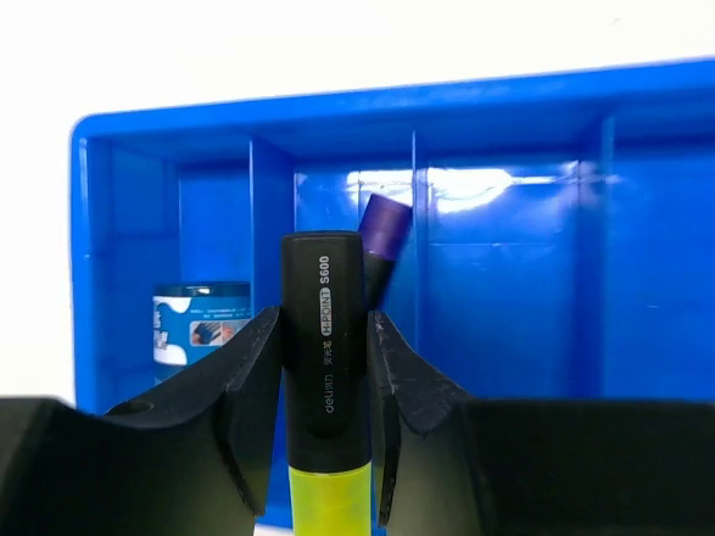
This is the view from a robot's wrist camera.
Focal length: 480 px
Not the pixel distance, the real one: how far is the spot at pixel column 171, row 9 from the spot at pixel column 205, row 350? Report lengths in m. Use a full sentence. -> Measured point to point, the spot at pixel column 171, row 9 and the spot at pixel column 205, row 350 are 0.228 m apart.
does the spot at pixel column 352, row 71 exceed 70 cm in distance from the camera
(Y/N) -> N.
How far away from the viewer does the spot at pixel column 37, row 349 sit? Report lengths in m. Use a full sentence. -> The spot at pixel column 37, row 349 lies at roughly 0.352 m from the camera.
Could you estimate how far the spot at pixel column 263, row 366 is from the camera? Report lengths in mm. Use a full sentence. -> The spot at pixel column 263, row 366 has a depth from the camera of 116 mm.
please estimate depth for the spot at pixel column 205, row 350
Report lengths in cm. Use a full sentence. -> The camera sees the spot at pixel column 205, row 350 at a depth of 24.1 cm.
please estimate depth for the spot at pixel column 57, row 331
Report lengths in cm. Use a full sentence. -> The spot at pixel column 57, row 331 has a depth from the camera of 34.7 cm.
